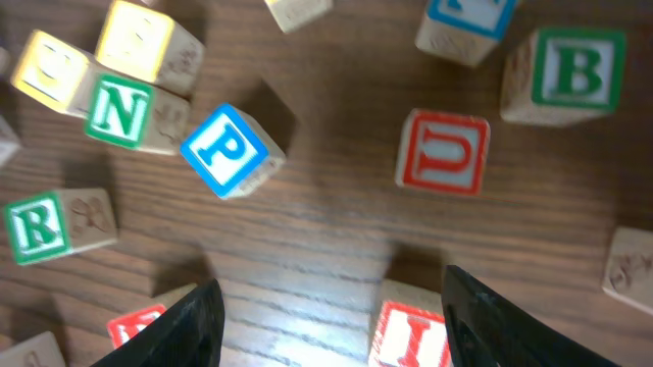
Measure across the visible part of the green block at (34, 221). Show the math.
Real size: about 3.0 cm
Opposite edges: (29, 198), (44, 260)
Apparent size = sqrt((44 - 29)^2 + (260 - 198)^2) = 64 px
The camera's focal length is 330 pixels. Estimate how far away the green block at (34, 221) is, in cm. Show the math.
Distance = focal length * real size / apparent size = 330 * 3.0 / 64 = 15.5 cm
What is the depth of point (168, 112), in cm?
15.8
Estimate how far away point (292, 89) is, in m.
0.167
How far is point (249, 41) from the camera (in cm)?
17.0
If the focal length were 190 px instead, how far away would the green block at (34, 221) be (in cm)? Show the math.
Distance = focal length * real size / apparent size = 190 * 3.0 / 64 = 8.9 cm
